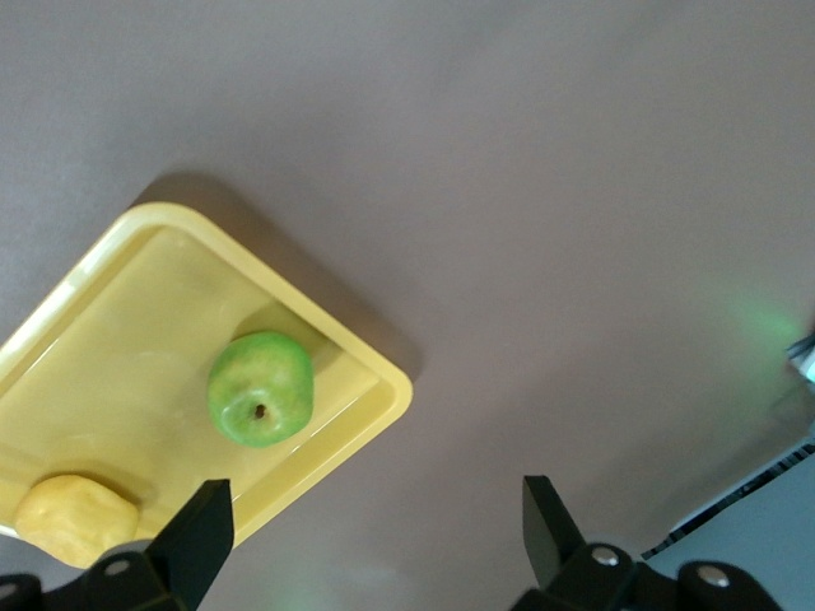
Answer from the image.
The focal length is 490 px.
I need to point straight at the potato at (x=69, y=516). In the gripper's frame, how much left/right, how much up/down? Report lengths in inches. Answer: It's 10.2 in to the left and 5.2 in down in the gripper's frame.
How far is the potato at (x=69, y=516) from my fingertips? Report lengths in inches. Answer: Looks like 14.2 in.
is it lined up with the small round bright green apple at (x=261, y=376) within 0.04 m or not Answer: No.
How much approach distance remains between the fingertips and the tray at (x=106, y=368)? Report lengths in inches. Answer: The tray at (x=106, y=368): 8.3 in.
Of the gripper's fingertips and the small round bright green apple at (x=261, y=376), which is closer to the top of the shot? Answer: The small round bright green apple at (x=261, y=376) is closer to the top edge than the gripper's fingertips.
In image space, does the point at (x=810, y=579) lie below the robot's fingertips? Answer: Yes.
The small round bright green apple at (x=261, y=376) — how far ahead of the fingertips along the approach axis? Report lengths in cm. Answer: Around 17.3 cm to go.
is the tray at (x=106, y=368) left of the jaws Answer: Yes.
